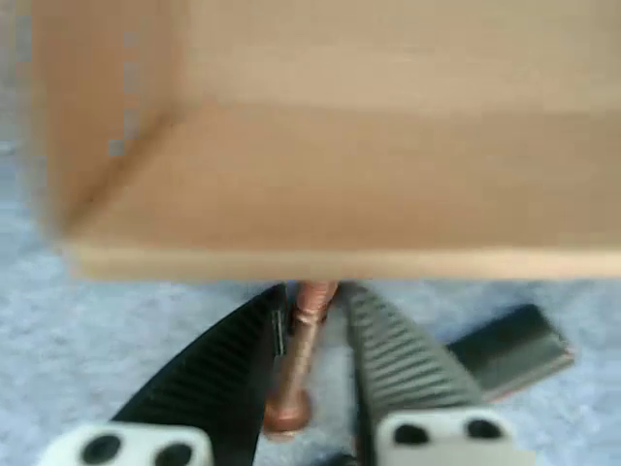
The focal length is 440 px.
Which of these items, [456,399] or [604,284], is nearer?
[456,399]

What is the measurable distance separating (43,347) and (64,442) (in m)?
0.068

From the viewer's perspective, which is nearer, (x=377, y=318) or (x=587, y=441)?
(x=377, y=318)

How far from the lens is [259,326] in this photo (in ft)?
0.357

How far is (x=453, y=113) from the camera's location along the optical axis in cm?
8.9

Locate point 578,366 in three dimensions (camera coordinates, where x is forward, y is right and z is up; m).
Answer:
(0.123, 0.075, -0.038)

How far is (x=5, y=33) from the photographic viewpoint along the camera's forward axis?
3.23 inches

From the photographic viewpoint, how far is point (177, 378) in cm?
9.2

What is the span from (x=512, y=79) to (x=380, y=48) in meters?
0.027

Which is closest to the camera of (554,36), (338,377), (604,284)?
(554,36)

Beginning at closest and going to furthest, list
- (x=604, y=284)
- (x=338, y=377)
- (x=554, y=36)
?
(x=554, y=36), (x=604, y=284), (x=338, y=377)

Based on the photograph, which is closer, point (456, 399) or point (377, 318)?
point (456, 399)

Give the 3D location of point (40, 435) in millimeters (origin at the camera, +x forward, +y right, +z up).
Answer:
(158, -98, -74)

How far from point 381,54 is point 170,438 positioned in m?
0.079

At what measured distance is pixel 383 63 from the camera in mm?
86

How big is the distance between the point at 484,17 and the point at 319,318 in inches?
3.10

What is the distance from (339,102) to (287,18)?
0.018 m

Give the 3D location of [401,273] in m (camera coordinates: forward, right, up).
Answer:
(0.055, 0.011, -0.005)

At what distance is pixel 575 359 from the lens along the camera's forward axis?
0.121 m

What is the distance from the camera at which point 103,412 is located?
0.147 metres

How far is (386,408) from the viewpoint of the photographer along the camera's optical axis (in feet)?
0.277

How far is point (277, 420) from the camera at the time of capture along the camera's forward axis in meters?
0.132

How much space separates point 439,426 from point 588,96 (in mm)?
70
